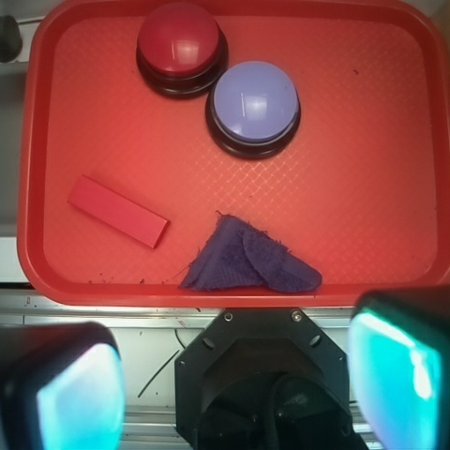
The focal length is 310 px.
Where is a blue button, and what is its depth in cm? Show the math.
Pixel: (255, 105)
Opposite edges: (209, 104), (298, 104)
Span in pixels = 298 - 209 = 89 px
Physical span ~ 7.6 cm
Depth = focal length * physical span / span in pixels = 310 * 7.6 / 89 = 26.5 cm
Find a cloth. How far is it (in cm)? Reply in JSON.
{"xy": [253, 262], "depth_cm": 26.4}
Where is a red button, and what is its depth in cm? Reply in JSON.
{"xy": [180, 45], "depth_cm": 25.7}
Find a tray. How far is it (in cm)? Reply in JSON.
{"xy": [375, 187], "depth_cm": 28.8}
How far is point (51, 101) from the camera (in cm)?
28.7
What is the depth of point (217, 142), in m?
0.280
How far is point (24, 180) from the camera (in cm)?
27.0
